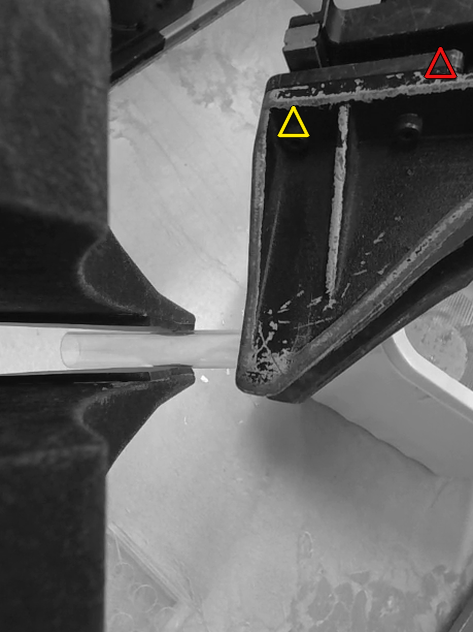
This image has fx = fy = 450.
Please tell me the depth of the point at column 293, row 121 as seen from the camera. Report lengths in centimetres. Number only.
12.7
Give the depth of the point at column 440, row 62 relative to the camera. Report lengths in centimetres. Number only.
10.8
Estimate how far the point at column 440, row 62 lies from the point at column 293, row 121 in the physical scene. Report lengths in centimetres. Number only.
3.7
